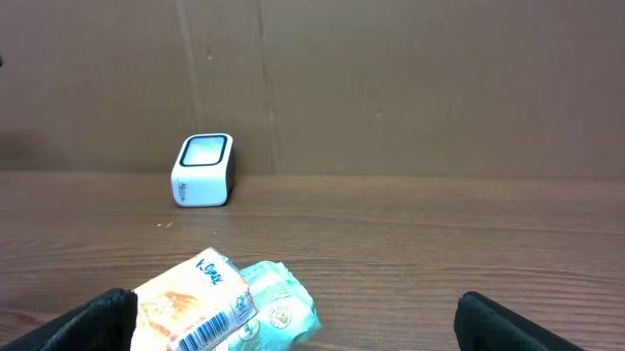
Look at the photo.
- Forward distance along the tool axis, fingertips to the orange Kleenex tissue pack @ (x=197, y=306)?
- approx. 6.2 centimeters
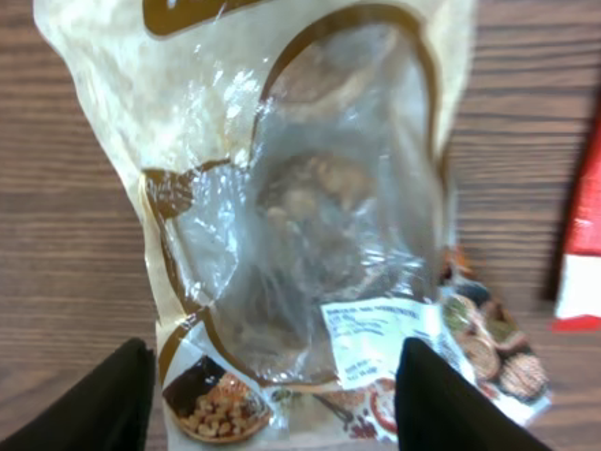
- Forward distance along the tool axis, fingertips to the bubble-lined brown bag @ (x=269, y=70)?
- approx. 7.5 centimeters
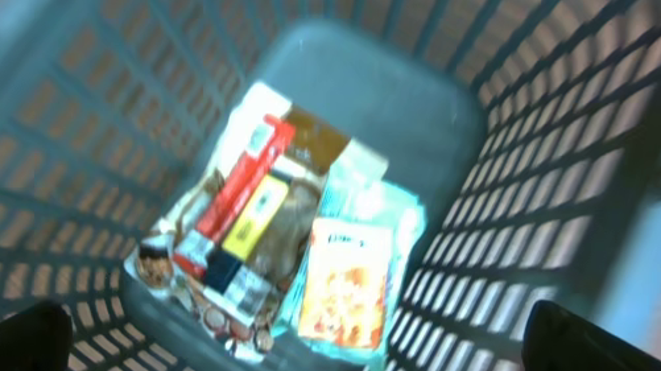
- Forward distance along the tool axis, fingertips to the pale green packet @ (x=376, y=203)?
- approx. 18.8 centimeters
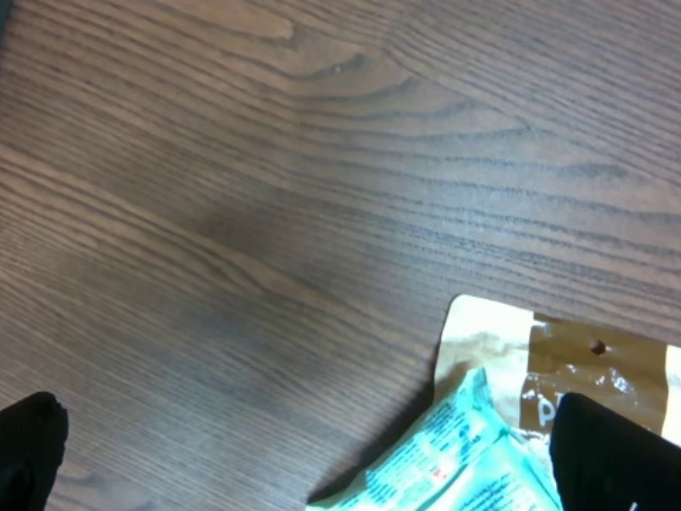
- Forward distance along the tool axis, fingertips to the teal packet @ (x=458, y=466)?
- approx. 8.5 centimeters
